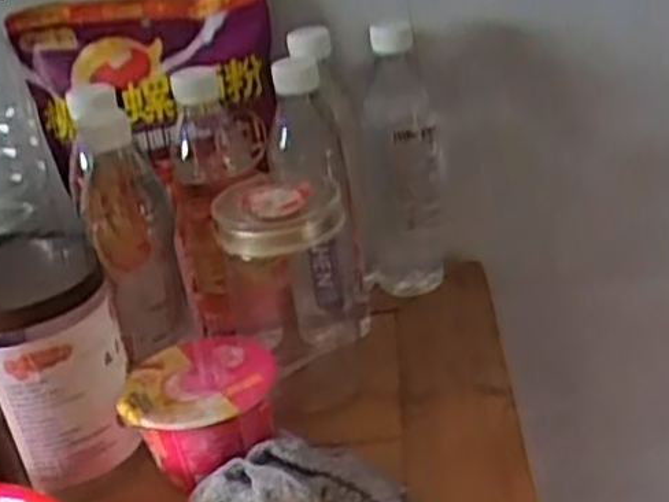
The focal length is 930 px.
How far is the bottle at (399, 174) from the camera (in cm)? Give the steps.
Edges: (397, 19), (413, 297)
Real size ≈ 22.8 cm
Size in pixels = √((413 - 397)² + (297 - 19)²) = 278 px
Depth = focal length · real size / size in pixels = 930 · 22.8 / 278 = 76.3 cm
